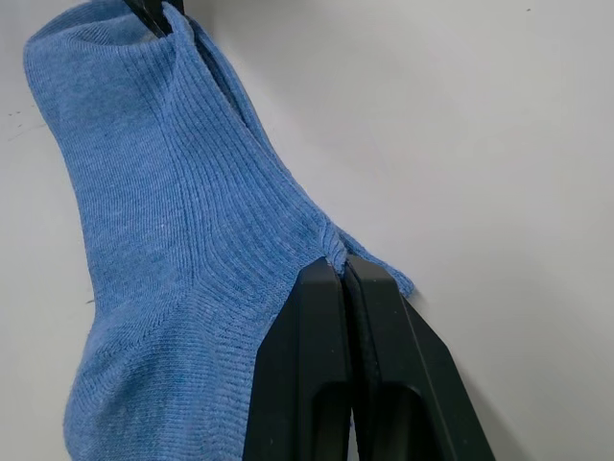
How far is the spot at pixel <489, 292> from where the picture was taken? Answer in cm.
approx. 11.1 centimetres
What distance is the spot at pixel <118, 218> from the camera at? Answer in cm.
approx. 13.4 centimetres
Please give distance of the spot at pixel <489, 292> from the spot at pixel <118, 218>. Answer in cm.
approx. 12.6 centimetres
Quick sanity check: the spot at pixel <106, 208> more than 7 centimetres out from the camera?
yes
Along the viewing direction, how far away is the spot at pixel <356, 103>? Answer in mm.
approx. 148 millimetres
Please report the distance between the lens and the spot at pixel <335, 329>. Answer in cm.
approx. 6.5 centimetres
